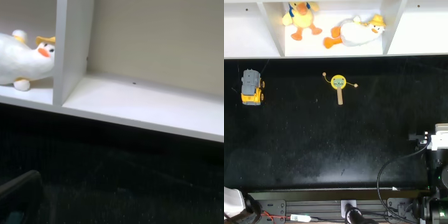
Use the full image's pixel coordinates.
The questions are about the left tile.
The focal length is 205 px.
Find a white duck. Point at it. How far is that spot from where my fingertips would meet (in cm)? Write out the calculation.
Where the fingertips would meet: pixel (140, 176), depth: about 9.9 cm
White duck: pixel (7, 59), depth: about 28.8 cm
Ahead = object depth - fingertip depth = 28.8 - 9.9 = 18.9 cm
Right of the fingertips: about -18.9 cm
Down from the fingertips: about -10.8 cm
Total distance = sqrt(ahead^2 + right^2 + down^2) = sqrt(18.9^2 + (-18.9)^2 + (-10.8)^2) = 28.8 cm
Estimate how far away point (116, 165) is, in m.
0.348
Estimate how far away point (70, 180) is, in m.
0.302
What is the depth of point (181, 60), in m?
0.454
